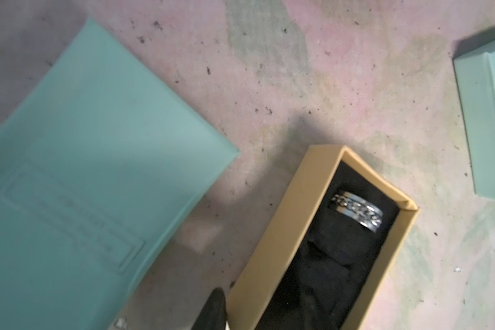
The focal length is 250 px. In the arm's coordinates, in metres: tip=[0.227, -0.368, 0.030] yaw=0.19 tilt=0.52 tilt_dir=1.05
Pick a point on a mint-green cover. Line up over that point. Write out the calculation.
Mint-green cover: at (68, 181)
Spot straight below the gripper: (262, 291)
Offset right in the image ≈ -0.056 m
Offset up in the image ≈ 0.045 m
Image right, in the arm's axes = (cos(yaw), sin(yaw)) = (cos(0.19), sin(0.19)) = (0.982, 0.189)
Image up, in the arm's axes = (-sin(yaw), cos(yaw)) = (-0.189, 0.982)
Move = offset right * image right + offset up * image up = -0.056 * (0.982, 0.189) + 0.045 * (-0.189, 0.982) = (-0.063, 0.034) m
Target = tip + move = (0.227, -0.368) + (-0.063, 0.034) = (0.164, -0.334) m
Distance to move = sqrt((-0.063)^2 + 0.034^2) = 0.072 m
Already lined up (within 0.02 m)? 0.072 >= 0.02, so no
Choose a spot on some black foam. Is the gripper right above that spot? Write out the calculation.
Black foam: at (330, 258)
Spot straight below the gripper: (262, 291)
Offset right in the image ≈ 0.026 m
Offset up in the image ≈ 0.009 m
Image right, in the arm's axes = (cos(yaw), sin(yaw)) = (cos(0.19), sin(0.19)) = (0.982, 0.189)
Image up, in the arm's axes = (-sin(yaw), cos(yaw)) = (-0.189, 0.982)
Move = offset right * image right + offset up * image up = 0.026 * (0.982, 0.189) + 0.009 * (-0.189, 0.982) = (0.024, 0.014) m
Target = tip + move = (0.227, -0.368) + (0.024, 0.014) = (0.251, -0.354) m
Distance to move = sqrt(0.024^2 + 0.014^2) = 0.028 m
Lined up (within 0.02 m)? 0.028 >= 0.02, so no
